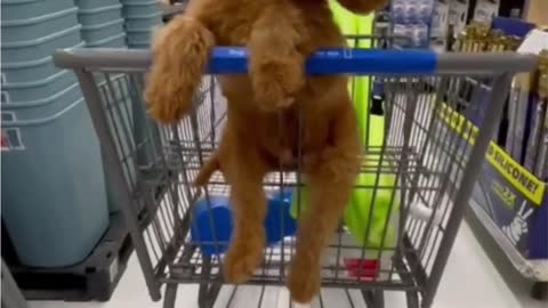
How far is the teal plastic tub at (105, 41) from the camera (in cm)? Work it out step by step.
Endpoints: (85, 42), (125, 39)
Physical size ≈ 9.0 cm
Apparent size = √((125 − 85)² + (42 − 39)²) = 40 px
Focal length ≈ 510 px
Distance = focal length × physical size ÷ apparent size = 510 × 9.0 ÷ 40 = 114.8 cm
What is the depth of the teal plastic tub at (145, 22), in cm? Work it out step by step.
Endpoints: (124, 24), (161, 21)
Physical size ≈ 9.3 cm
Apparent size = √((161 − 124)² + (24 − 21)²) = 37 px
Distance = focal length × physical size ÷ apparent size = 510 × 9.3 ÷ 37 = 128.2 cm
